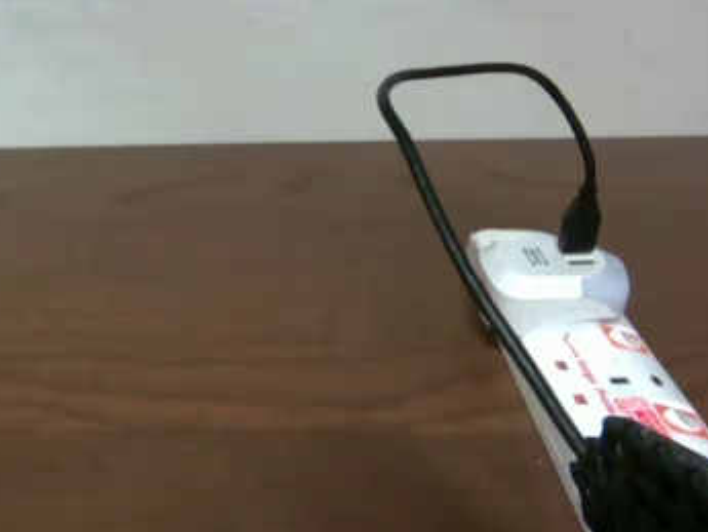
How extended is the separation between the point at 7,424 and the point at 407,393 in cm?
20.0

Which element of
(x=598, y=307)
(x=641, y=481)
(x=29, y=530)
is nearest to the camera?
(x=641, y=481)

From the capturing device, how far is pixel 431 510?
0.946 ft

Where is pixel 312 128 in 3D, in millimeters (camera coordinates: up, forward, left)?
(127, 613, 39)

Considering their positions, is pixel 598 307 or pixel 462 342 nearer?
pixel 598 307

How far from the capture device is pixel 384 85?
1.923 feet

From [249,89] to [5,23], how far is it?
0.717ft

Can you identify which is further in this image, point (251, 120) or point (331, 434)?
point (251, 120)

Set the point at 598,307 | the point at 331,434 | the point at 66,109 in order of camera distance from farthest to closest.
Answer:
the point at 66,109, the point at 598,307, the point at 331,434

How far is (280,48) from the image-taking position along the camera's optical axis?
0.57m

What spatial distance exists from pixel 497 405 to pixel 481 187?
0.24 m

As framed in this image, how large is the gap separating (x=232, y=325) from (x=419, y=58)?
12.68 inches

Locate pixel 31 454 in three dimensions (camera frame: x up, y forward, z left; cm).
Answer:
(-8.9, 29.4, 15.0)

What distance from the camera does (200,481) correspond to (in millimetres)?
290

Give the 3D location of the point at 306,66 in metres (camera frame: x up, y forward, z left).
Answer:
(0.174, 0.580, 0.042)

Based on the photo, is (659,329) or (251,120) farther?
(251,120)

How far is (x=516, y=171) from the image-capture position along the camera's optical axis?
0.57 meters

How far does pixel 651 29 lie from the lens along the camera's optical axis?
0.60 metres

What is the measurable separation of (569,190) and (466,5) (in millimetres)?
175

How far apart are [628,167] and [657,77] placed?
10.4cm

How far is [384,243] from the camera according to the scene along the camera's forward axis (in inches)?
18.32

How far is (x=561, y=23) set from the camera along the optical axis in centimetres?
58.6

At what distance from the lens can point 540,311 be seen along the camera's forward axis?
34.5 cm
